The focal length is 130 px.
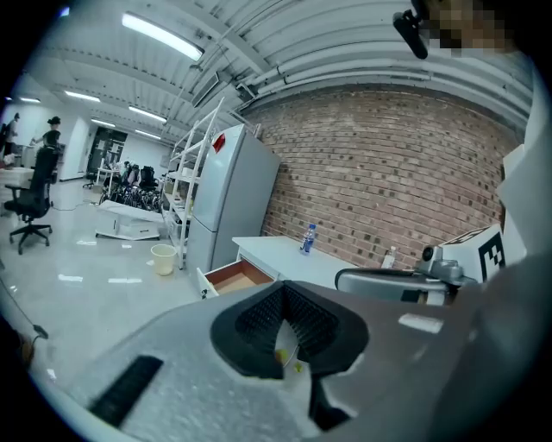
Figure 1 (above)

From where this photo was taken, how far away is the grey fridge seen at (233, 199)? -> approx. 98.4 centimetres
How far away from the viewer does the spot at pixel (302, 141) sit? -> approx. 121.0 centimetres
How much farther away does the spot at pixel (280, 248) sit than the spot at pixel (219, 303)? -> approx. 76.9 centimetres
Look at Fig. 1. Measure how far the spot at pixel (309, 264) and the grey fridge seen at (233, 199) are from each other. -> approx. 72.5 centimetres
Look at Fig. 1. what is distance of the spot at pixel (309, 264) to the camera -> approx. 69.6 centimetres
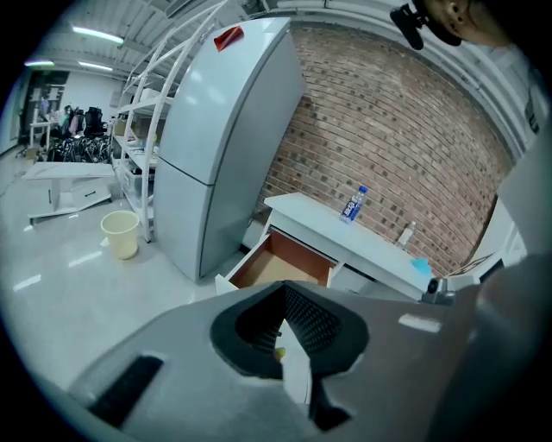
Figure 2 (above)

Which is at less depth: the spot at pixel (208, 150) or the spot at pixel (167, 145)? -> the spot at pixel (208, 150)
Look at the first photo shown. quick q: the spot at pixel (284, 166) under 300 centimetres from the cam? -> yes
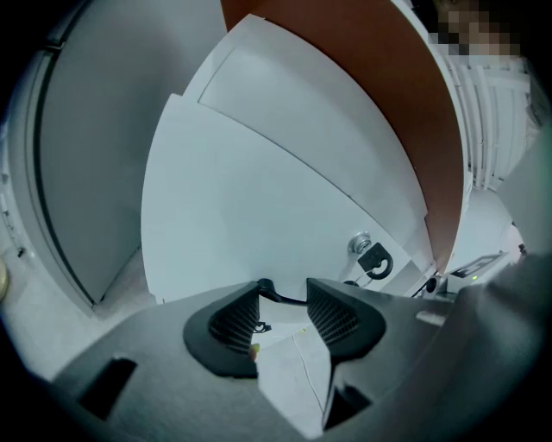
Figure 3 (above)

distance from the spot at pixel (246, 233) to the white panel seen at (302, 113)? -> approx. 10.2 centimetres
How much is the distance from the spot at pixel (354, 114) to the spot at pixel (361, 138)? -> approx. 2.0 centimetres
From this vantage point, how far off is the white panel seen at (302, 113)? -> approx. 7.0 centimetres
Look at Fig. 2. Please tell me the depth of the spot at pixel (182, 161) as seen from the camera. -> approx. 49.0 centimetres
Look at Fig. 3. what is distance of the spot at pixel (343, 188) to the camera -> approx. 10.1 centimetres
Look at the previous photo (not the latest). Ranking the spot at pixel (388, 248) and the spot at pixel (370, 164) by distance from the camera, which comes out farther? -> the spot at pixel (370, 164)
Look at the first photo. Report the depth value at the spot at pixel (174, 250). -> approx. 116.3 centimetres
